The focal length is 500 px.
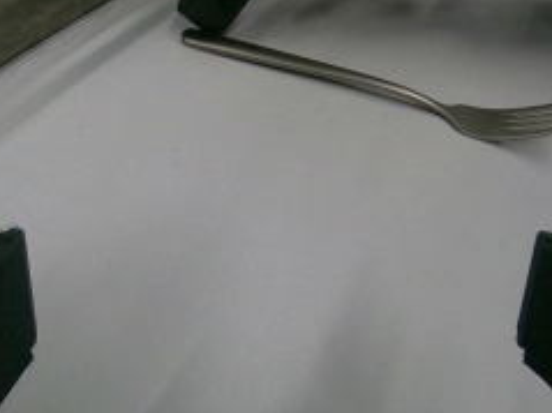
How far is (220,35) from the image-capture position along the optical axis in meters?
0.248

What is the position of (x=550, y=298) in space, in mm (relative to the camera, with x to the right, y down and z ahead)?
(42, 14, 80)

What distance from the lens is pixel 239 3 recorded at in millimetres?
239

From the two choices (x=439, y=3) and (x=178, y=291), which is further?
(x=439, y=3)

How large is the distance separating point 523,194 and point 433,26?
0.424 ft

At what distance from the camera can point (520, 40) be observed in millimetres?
305

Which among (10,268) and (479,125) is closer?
(10,268)

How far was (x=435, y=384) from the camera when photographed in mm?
153

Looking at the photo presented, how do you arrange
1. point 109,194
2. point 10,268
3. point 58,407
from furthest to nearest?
point 109,194 > point 58,407 > point 10,268

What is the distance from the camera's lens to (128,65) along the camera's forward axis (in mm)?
227

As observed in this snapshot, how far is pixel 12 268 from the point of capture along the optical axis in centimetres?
7.5

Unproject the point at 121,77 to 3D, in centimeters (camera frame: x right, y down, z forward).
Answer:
(-7.0, -5.8, 22.0)

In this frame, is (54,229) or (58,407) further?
(54,229)

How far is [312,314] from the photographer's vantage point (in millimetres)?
161

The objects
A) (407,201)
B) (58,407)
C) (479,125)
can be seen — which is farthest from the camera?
(479,125)

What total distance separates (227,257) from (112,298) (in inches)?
1.58

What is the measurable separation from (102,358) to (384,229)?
0.109 meters

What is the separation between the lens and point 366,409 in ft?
0.472

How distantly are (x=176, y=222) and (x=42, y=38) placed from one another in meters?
0.121

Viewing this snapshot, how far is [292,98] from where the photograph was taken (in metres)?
0.232

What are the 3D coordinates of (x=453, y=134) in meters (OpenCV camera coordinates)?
(0.079, -0.032, 0.234)

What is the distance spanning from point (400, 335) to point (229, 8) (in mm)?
166
